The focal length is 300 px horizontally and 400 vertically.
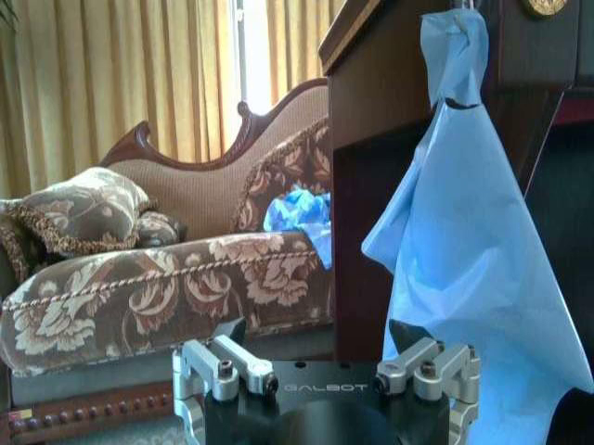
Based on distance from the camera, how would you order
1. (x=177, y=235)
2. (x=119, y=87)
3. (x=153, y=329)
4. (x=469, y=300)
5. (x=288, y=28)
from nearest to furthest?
(x=469, y=300)
(x=153, y=329)
(x=177, y=235)
(x=119, y=87)
(x=288, y=28)

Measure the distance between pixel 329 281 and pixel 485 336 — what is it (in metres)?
0.689

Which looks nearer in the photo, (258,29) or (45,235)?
(45,235)

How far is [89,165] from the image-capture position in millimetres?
2104

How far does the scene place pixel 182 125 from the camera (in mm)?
2254

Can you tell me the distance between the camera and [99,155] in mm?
2121

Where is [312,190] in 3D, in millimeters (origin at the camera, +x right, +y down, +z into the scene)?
(66, -146, 1567)

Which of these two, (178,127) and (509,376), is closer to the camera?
(509,376)

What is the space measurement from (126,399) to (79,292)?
0.286 m

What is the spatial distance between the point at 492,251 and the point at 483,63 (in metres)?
0.122

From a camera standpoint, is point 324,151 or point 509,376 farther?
point 324,151

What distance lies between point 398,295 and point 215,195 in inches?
60.63

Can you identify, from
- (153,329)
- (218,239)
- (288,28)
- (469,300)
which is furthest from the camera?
(288,28)

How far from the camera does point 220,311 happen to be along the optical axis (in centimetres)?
88.4

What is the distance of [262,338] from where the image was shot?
3.247ft

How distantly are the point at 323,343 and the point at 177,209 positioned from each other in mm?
1036

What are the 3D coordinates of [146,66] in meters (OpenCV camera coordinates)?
(-1.114, -0.882, 2.177)

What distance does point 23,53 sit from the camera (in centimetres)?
201.8

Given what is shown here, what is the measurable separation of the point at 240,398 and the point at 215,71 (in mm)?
2394

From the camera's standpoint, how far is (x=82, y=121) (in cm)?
210.0

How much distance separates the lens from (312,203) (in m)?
1.400

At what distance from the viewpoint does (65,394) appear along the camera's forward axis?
890 millimetres

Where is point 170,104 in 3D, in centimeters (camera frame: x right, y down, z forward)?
(-96.2, -69.1, 223.7)
